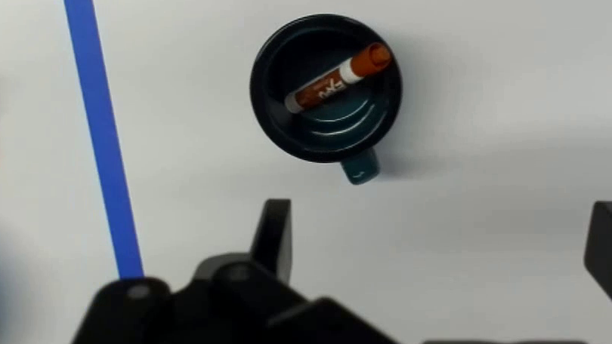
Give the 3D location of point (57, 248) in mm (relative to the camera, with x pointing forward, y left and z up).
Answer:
(527, 230, -71)

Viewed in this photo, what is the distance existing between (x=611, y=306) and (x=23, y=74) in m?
0.566

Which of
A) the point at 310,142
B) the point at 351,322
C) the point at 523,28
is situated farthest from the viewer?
the point at 523,28

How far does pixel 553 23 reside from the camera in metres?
0.442

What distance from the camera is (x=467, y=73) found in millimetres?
458

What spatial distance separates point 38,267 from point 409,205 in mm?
349

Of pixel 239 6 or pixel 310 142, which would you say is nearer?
pixel 310 142

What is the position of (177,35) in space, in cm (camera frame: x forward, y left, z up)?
(46.1, 10.6, 11.4)

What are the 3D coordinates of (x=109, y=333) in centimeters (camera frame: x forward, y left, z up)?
(9.8, 3.4, -2.8)

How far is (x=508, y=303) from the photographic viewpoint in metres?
0.519

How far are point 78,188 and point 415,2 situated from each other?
33.6cm

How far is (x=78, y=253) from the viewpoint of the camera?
528mm

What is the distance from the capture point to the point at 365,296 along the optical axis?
1.722 feet

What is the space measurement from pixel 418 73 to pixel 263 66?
0.493 feet

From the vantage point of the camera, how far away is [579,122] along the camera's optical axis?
46.5cm

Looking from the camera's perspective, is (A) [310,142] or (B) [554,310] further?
(B) [554,310]

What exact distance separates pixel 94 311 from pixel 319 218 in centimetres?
40.2

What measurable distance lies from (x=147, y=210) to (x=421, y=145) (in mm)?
252

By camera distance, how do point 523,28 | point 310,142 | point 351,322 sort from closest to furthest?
point 351,322 → point 310,142 → point 523,28

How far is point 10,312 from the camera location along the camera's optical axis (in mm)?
551

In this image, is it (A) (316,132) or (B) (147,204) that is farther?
(B) (147,204)

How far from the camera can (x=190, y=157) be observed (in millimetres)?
493

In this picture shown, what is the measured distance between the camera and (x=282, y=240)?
13.6cm
